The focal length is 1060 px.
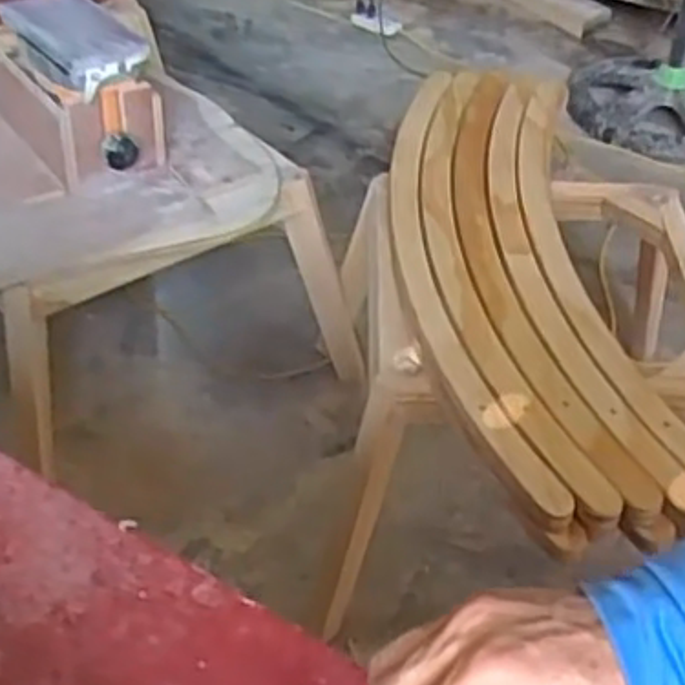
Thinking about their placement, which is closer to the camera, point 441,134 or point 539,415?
point 539,415

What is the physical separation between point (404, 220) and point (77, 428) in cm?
61.4

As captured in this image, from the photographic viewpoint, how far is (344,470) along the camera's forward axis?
62.00 inches

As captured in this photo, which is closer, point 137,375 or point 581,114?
point 137,375

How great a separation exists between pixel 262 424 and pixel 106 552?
3.552 feet

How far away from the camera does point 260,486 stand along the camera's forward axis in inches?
65.82

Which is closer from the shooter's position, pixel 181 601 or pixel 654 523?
pixel 181 601

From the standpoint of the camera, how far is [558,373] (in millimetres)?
1145

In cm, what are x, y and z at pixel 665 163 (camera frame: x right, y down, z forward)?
(75.6, -41.9, 240.3)

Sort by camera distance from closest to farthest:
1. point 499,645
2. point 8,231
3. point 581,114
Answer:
point 499,645
point 8,231
point 581,114

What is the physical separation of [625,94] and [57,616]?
87.45 inches

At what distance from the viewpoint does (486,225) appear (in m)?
1.368

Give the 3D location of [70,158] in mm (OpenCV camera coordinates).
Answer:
(-347, -238, 1398)

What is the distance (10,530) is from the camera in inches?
25.49

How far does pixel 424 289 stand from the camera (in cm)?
125.3

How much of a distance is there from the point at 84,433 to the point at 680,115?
162.1cm

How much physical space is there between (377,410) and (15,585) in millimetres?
648

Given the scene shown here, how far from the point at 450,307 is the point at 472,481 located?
436 mm

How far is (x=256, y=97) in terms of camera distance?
8.308 ft

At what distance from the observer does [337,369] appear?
1.793 m

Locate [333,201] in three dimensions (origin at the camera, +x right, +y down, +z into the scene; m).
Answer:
(-0.018, -0.299, 2.253)

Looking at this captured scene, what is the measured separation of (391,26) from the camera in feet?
9.308

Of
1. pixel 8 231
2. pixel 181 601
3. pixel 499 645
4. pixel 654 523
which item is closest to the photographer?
pixel 499 645
